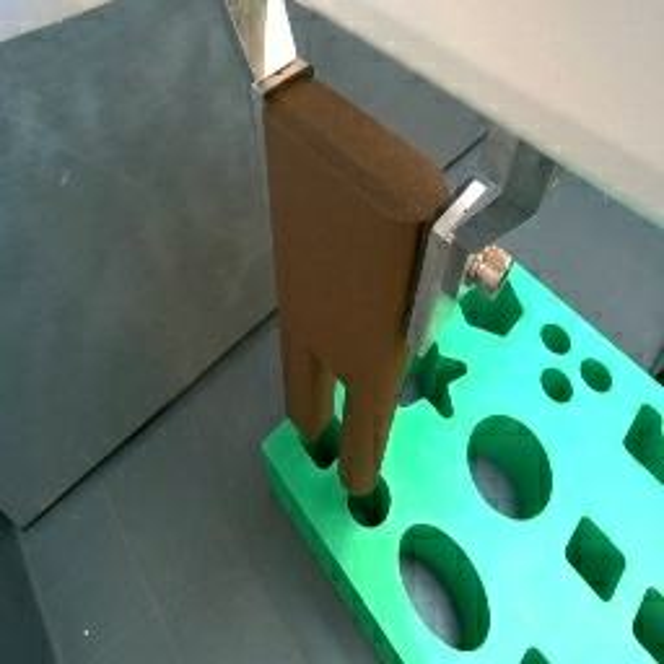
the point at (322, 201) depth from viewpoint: 127 mm
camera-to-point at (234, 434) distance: 311 mm
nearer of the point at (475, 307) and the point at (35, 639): The point at (35, 639)
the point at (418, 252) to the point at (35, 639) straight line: 280 mm
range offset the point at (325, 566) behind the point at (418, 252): 139 mm
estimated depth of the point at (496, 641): 208 mm
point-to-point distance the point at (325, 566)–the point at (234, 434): 104 mm
